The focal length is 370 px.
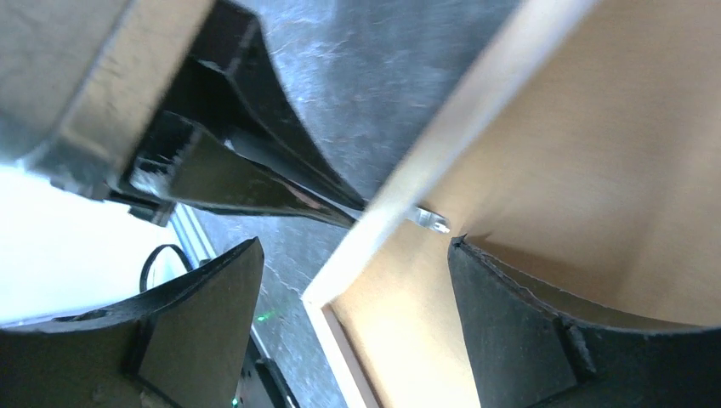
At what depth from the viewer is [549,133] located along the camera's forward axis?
0.410ft

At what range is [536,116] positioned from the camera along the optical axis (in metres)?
0.128

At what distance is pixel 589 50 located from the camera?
115mm

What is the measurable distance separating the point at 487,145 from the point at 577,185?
36 millimetres

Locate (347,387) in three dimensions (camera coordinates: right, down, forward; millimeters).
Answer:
(-6, 103, 207)

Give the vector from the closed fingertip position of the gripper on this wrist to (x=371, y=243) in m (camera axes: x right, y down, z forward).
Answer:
(0.008, 0.003, 0.039)

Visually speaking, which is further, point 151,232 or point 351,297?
point 151,232

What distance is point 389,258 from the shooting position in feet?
0.612

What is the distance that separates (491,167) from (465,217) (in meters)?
0.023

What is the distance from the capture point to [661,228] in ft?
0.338

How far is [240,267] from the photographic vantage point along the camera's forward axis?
12.0cm

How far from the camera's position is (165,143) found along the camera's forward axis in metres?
0.095

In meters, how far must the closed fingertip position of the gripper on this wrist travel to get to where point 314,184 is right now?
0.035

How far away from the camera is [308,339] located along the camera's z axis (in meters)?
0.270

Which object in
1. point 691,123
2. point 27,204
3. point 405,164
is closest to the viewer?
point 691,123

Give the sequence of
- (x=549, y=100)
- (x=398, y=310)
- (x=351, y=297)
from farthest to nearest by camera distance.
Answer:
(x=351, y=297), (x=398, y=310), (x=549, y=100)

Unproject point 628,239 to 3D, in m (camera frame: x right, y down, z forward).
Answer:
(0.081, 0.010, 0.109)

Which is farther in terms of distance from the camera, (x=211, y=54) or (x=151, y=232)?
(x=151, y=232)

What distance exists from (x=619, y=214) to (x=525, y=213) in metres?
0.029

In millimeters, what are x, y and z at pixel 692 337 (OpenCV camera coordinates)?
(38, 15, 41)

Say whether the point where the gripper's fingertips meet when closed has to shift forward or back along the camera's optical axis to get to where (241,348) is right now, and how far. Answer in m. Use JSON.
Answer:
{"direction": "back", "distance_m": 0.027}

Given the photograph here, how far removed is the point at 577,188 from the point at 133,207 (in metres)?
0.173

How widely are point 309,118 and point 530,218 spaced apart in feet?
0.549

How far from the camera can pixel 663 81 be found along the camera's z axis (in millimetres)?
102

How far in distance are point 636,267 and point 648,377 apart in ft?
0.232

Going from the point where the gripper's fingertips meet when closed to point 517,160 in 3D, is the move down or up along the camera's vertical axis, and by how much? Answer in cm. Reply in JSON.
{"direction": "up", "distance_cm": 3.3}

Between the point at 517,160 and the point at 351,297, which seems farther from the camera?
the point at 351,297
